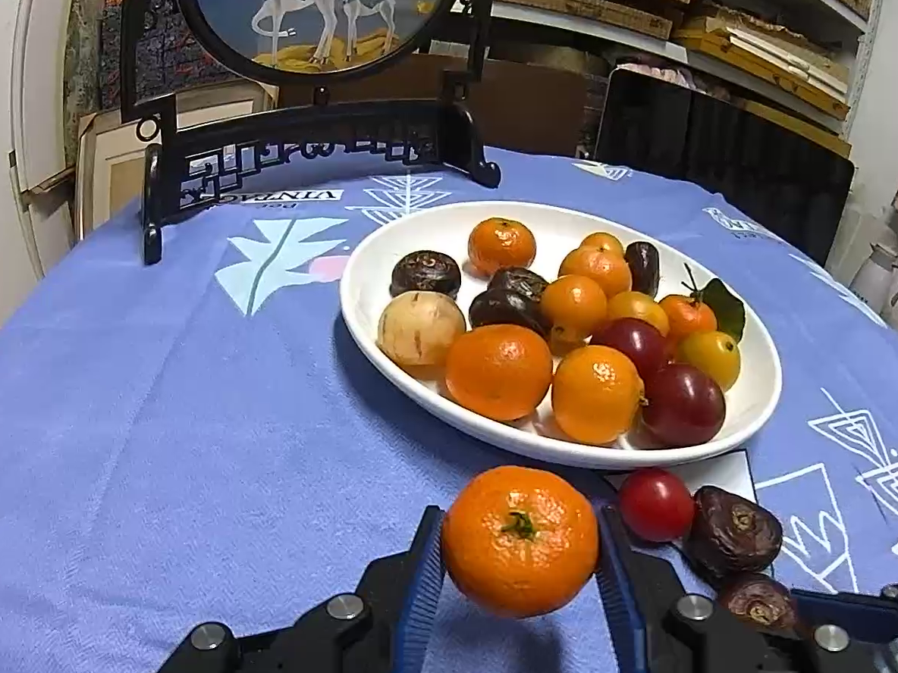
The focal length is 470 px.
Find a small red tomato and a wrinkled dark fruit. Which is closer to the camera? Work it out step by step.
Small red tomato: pixel (653, 499), depth ≈ 16.9 cm
Wrinkled dark fruit: pixel (425, 270), depth ≈ 25.5 cm
Comparison: 16.9 < 25.5
Closer to the camera: small red tomato
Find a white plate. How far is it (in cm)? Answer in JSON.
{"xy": [442, 229], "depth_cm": 31.1}
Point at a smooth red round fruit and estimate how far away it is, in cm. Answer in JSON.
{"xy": [686, 407], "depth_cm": 18.6}
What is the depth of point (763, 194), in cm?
124.8
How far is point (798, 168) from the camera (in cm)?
119.8
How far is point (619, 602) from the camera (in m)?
0.088
